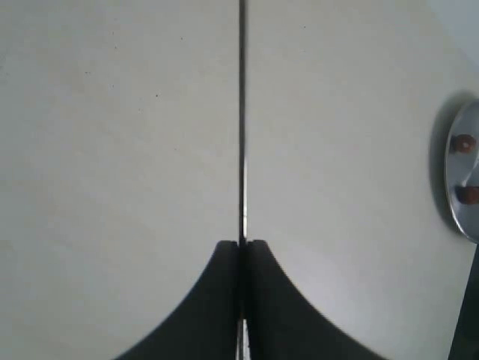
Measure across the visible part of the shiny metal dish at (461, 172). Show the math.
Real size ≈ 15.7 cm
Edge pixels: (461, 109), (461, 231)
Size in pixels = 231 - 109 = 122 px
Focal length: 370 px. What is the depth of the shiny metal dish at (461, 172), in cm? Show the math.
Distance from the camera = focal length * real size / size in pixels = 370 * 15.7 / 122 = 47.6 cm
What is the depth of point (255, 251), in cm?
10.6
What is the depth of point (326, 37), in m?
0.372
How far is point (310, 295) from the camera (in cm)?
35.8
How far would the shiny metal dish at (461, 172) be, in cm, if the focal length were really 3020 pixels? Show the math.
Distance from the camera = focal length * real size / size in pixels = 3020 * 15.7 / 122 = 388.6 cm
